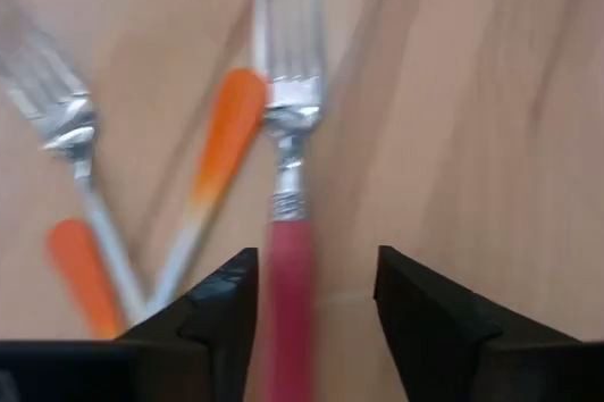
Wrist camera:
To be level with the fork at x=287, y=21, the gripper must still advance 61 mm.
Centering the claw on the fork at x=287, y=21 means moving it 6 mm to the left and 72 mm up.
